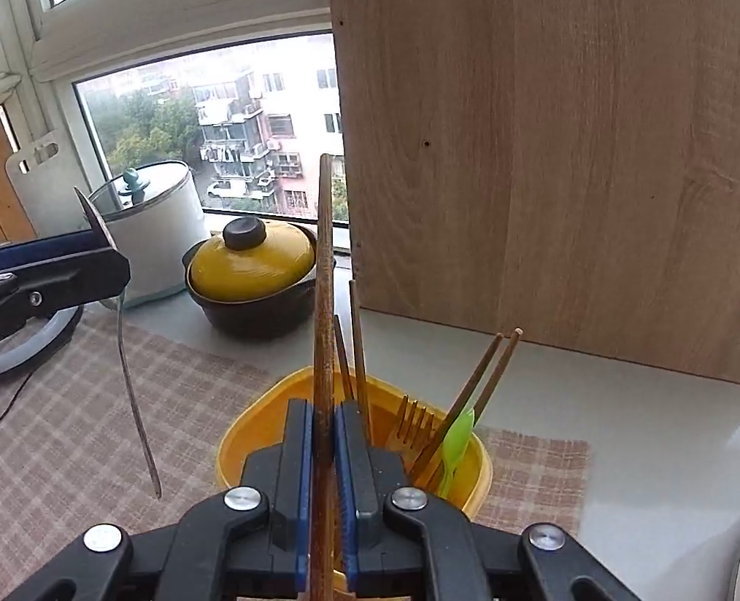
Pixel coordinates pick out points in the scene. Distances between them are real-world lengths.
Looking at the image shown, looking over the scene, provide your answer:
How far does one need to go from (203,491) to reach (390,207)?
33.8 cm

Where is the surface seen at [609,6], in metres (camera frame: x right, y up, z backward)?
(0.209, 0.241, -0.276)

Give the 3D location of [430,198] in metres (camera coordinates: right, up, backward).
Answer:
(0.062, 0.102, -0.442)

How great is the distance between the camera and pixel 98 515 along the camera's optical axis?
0.337 metres

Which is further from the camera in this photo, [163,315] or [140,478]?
[163,315]

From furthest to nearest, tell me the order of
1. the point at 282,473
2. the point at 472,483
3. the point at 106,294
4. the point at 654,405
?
the point at 654,405 > the point at 472,483 > the point at 106,294 > the point at 282,473

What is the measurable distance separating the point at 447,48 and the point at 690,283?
0.327m

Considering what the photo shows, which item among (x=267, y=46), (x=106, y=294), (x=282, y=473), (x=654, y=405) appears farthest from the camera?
(x=267, y=46)

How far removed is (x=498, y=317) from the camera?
1.589ft

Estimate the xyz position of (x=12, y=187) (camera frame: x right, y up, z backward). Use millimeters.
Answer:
(-637, 207, -600)

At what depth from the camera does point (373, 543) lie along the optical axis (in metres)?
0.071

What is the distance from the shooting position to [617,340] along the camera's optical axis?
43.6 centimetres

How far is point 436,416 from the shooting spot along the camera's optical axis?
0.819ft

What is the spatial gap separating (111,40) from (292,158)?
34.1cm

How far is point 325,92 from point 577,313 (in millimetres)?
408

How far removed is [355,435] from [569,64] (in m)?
0.366

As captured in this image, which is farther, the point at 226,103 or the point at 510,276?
the point at 226,103

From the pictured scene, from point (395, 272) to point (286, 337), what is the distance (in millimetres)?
148

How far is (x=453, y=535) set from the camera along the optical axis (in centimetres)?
6.9

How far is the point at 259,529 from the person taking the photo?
0.072 meters

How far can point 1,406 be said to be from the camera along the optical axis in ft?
1.439

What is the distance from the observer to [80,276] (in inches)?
5.32

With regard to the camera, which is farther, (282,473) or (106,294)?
(106,294)
